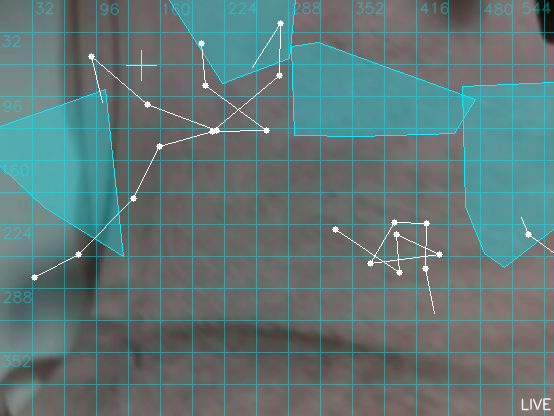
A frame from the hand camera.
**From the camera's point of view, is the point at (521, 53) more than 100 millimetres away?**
yes

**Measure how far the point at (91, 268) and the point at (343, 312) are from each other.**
about 56 millimetres

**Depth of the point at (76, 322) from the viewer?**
about 171 millimetres

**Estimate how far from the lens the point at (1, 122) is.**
about 178 millimetres

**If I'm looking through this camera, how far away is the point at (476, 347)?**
about 162 millimetres

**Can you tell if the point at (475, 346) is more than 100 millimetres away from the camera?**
yes

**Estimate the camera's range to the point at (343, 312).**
about 162 millimetres

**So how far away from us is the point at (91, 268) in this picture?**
about 171 millimetres

